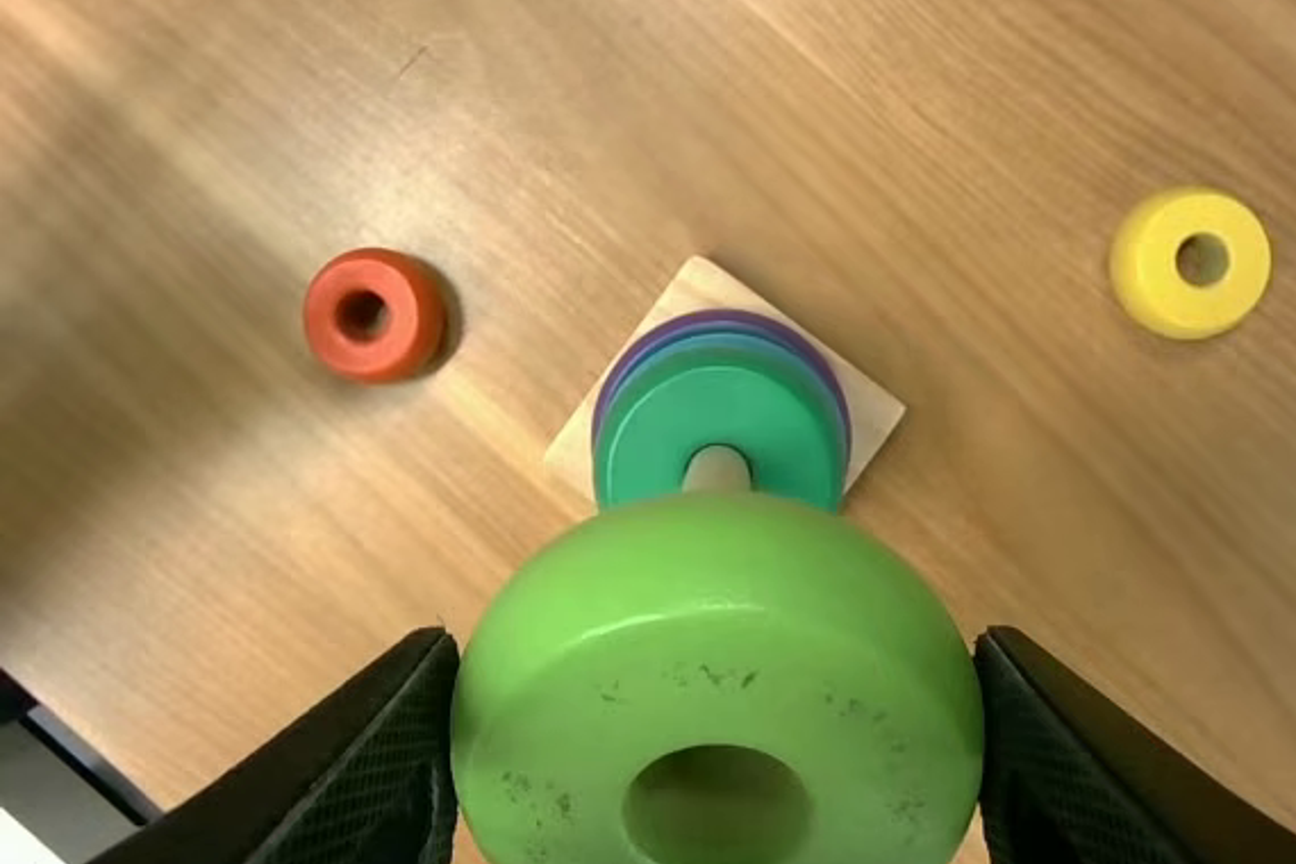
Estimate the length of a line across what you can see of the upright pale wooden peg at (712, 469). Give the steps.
Real span ≈ 1.3 cm
Endpoints: (687, 469), (749, 469)
Span in pixels = 749 − 687 = 62 px
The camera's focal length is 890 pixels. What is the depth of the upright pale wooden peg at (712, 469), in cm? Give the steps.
Distance from the camera = focal length × real span / span in pixels = 890 × 1.3 / 62 = 18.7 cm
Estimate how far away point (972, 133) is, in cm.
29.2
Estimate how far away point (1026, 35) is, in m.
0.29
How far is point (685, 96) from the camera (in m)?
0.29
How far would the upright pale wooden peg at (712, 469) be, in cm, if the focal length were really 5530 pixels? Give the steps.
Distance from the camera = focal length × real span / span in pixels = 5530 × 1.3 / 62 = 116.0 cm
